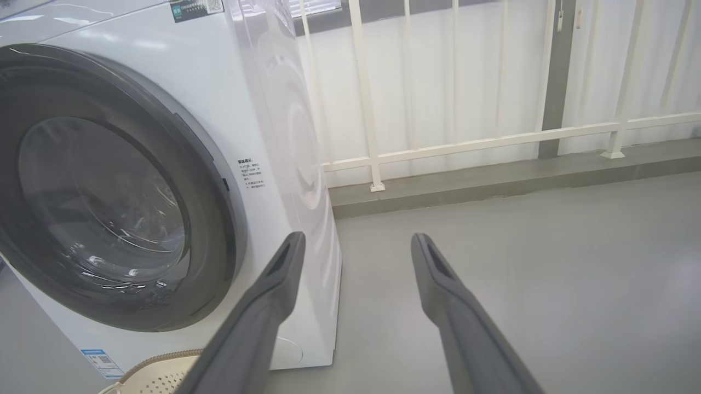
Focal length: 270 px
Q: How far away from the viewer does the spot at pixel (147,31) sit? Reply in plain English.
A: The spot at pixel (147,31) appears at a camera distance of 32.7cm.
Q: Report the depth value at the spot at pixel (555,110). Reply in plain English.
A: Judging by eye, the spot at pixel (555,110) is 118.9cm from the camera.
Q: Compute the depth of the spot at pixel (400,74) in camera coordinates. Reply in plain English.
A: The spot at pixel (400,74) appears at a camera distance of 124.0cm.
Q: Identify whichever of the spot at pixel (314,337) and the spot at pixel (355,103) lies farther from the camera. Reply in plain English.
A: Of the spot at pixel (314,337) and the spot at pixel (355,103), the one with the larger depth is the spot at pixel (355,103).
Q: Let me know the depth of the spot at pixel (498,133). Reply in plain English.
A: From where the picture was taken, the spot at pixel (498,133) is about 127.4cm away.
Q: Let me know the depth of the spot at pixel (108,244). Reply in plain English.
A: From where the picture was taken, the spot at pixel (108,244) is about 49.0cm away.
